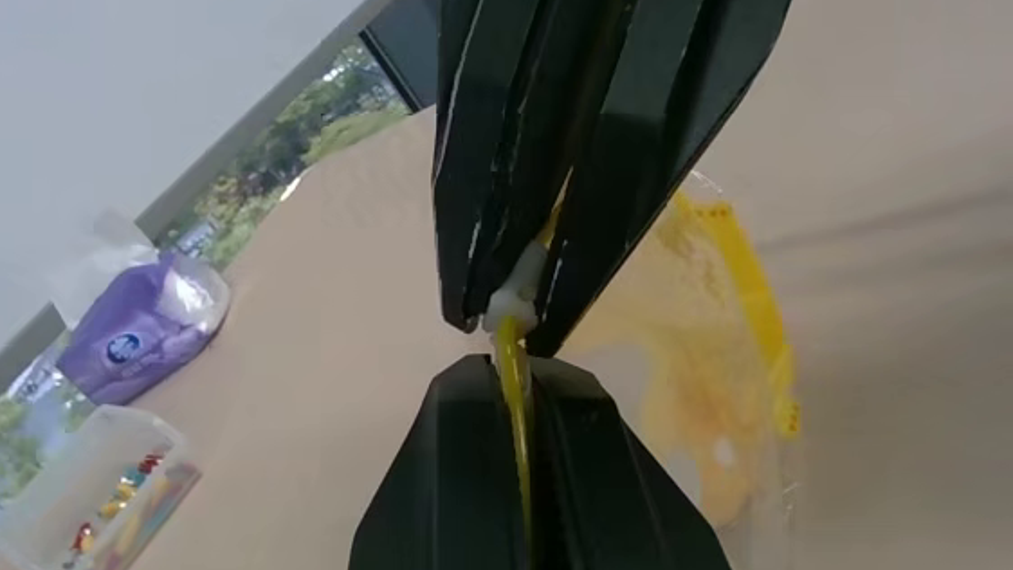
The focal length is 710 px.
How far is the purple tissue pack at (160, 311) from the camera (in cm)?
55.0
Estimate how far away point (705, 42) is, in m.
0.070
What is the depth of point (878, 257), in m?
0.222
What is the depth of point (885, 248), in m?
0.224
